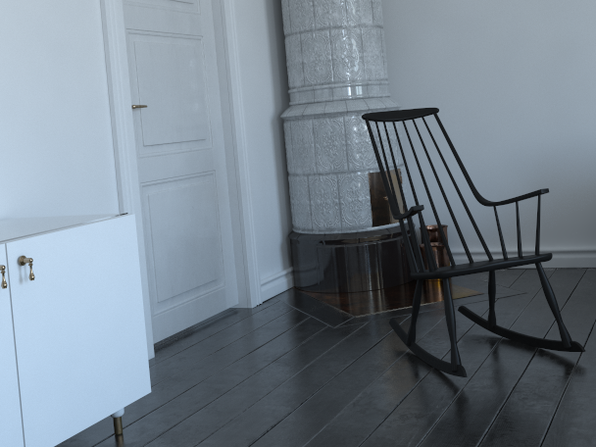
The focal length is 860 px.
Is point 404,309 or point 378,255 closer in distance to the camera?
point 404,309

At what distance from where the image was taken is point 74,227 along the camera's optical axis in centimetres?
268

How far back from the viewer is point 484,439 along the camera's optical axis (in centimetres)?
265

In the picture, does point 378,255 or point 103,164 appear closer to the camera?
point 103,164

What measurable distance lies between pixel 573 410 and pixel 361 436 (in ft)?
2.25

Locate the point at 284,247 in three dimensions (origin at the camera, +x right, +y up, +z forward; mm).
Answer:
(-79, -140, 5228)

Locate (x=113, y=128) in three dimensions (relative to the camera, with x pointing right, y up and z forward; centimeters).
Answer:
(-80, 41, 374)

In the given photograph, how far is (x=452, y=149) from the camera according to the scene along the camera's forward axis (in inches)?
152

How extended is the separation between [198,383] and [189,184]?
4.07 ft

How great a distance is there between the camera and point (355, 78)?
4885 mm

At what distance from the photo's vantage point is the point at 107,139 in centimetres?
371

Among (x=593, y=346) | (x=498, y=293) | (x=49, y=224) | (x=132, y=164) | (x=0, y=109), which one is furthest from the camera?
(x=49, y=224)

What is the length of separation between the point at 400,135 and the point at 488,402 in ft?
7.87

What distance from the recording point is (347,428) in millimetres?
2850

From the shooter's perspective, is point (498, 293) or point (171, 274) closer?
point (171, 274)

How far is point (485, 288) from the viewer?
4719 mm

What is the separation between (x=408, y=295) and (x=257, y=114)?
133 cm

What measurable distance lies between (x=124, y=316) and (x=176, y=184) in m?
1.49

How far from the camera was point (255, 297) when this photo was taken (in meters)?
4.82

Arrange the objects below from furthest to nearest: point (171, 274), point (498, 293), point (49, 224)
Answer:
point (49, 224), point (498, 293), point (171, 274)

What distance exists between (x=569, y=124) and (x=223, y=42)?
2.05m

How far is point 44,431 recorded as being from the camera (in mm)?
2554

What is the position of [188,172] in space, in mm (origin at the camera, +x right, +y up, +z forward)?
(-554, 263, 4383)
